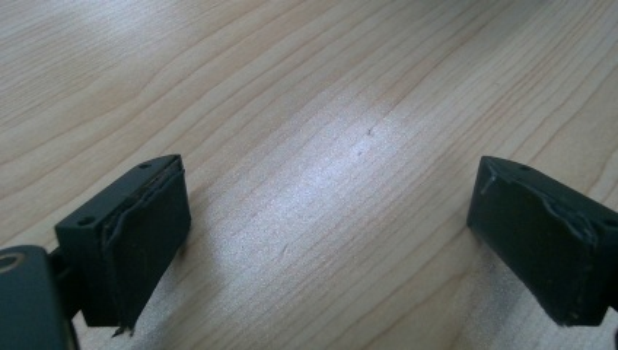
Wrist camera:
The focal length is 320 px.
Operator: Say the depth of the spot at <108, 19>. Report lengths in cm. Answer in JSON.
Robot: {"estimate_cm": 13.3}
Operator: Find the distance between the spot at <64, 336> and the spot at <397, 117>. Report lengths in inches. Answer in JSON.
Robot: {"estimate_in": 4.2}
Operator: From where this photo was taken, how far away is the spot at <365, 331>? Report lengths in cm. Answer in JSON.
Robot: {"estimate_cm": 8.8}
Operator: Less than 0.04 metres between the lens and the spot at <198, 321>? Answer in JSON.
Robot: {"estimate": false}
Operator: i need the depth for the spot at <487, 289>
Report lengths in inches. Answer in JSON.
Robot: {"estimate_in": 3.7}
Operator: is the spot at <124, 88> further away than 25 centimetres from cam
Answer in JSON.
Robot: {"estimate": false}
